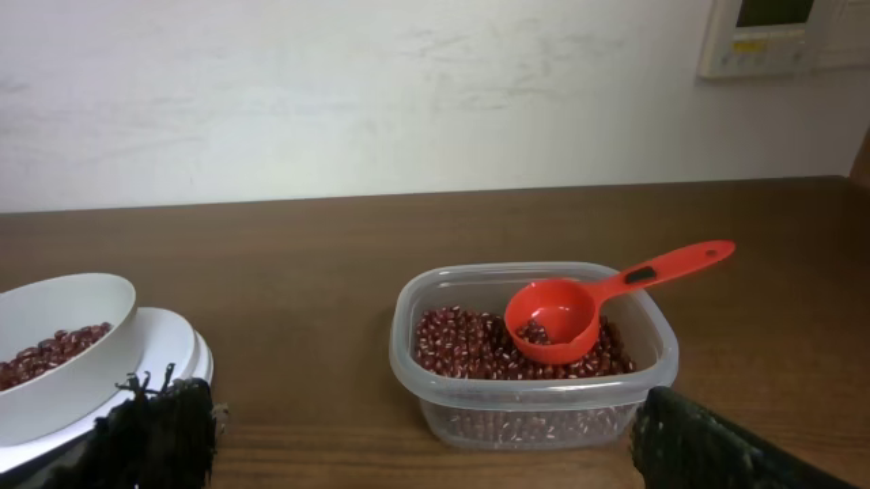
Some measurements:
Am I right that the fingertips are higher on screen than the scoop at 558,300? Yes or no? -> No
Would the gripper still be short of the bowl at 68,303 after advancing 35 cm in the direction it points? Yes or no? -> No
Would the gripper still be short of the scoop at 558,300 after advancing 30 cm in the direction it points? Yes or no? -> No
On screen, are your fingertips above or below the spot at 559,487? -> Above
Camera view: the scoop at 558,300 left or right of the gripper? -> right
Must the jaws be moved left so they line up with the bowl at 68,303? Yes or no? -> Yes
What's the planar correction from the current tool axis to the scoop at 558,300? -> Right: 8.6 cm and down: 9.1 cm
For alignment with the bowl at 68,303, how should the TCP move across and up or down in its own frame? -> Left: 26.4 cm and down: 9.9 cm
